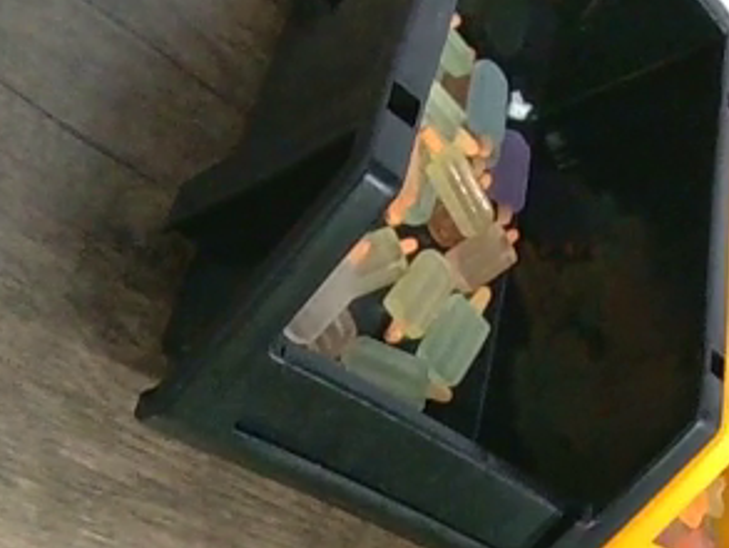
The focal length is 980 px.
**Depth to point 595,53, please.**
12.3in

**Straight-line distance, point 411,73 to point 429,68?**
0.2in

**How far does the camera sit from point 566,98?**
13.1in

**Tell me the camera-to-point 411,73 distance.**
7.3in

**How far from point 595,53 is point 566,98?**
0.9in

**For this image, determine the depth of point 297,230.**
7.0in

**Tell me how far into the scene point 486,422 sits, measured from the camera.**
11.2in

